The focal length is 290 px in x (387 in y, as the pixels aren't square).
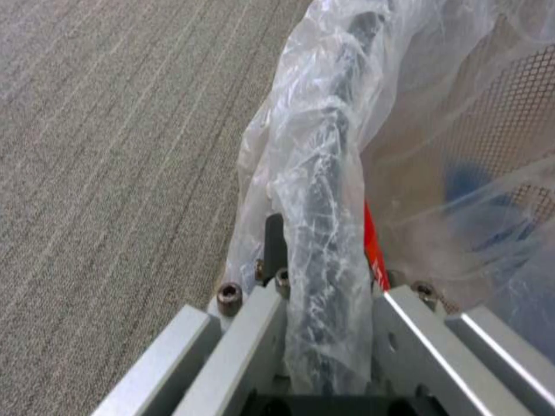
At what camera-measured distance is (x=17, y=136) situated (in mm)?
538

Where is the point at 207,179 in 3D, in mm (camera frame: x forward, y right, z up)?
(550, -133, 41)

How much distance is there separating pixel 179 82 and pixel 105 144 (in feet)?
0.605

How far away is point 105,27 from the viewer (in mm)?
673

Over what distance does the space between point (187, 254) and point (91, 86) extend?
365 millimetres

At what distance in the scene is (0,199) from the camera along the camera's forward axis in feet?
1.600

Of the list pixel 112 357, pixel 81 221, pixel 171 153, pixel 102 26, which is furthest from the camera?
pixel 102 26

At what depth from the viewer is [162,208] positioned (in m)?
0.518

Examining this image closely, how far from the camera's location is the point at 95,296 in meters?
0.448

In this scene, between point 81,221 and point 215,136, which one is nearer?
point 81,221

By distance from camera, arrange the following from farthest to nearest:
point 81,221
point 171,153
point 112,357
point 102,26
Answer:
point 102,26, point 171,153, point 81,221, point 112,357

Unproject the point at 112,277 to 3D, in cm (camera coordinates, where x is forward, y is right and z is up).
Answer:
(46.2, -26.7, -8.5)

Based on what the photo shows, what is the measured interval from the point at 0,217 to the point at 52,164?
0.327 ft

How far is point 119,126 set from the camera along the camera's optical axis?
573 millimetres

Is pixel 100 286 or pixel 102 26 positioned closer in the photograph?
pixel 100 286

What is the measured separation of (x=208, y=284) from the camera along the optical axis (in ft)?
1.557

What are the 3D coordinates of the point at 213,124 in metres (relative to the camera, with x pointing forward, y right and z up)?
(0.602, -0.134, 0.132)

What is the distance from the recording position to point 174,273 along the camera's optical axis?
476mm

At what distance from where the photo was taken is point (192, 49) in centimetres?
67.8

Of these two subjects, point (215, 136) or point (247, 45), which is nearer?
point (215, 136)

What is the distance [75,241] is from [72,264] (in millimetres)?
32

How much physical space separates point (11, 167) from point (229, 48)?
1.548 ft

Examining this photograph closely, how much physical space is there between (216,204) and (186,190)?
0.061 metres
